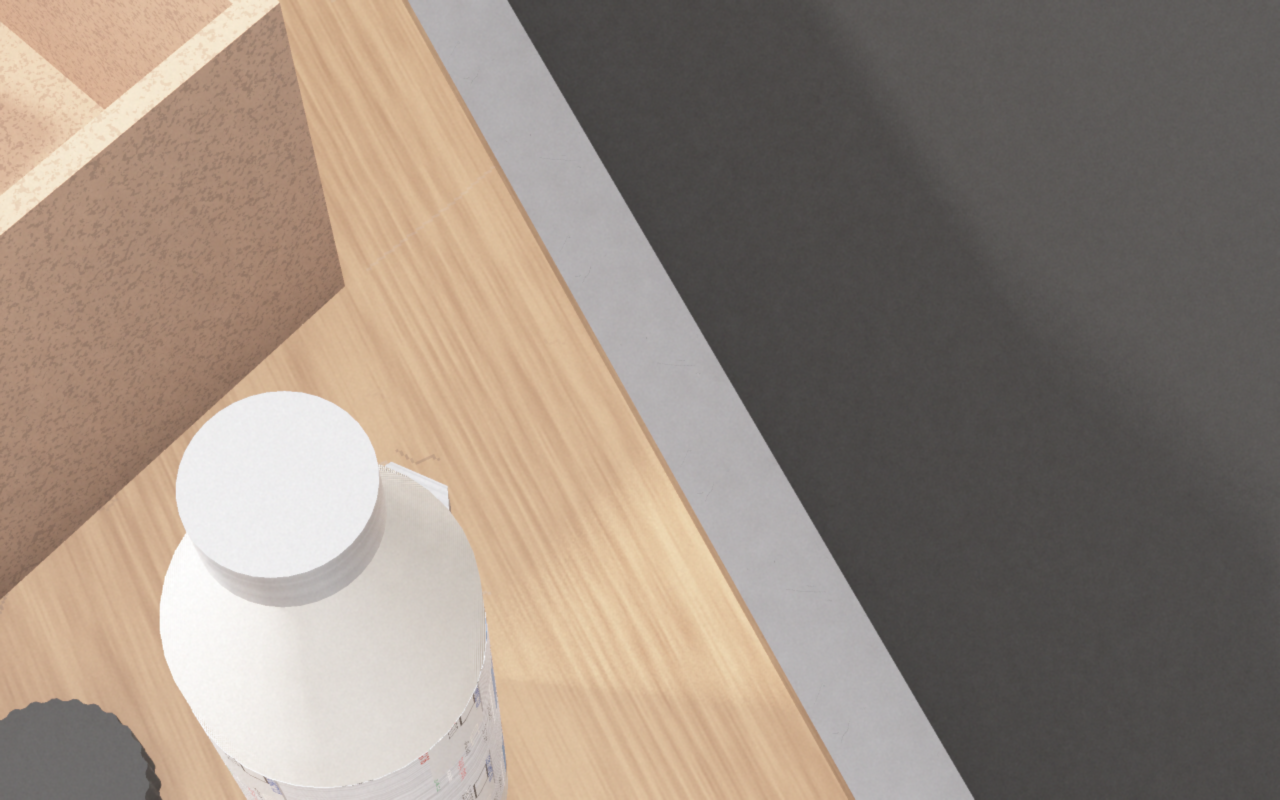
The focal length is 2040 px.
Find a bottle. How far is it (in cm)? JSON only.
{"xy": [327, 615], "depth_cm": 31.8}
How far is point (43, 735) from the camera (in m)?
0.451
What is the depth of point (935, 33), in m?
0.750
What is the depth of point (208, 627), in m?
0.328
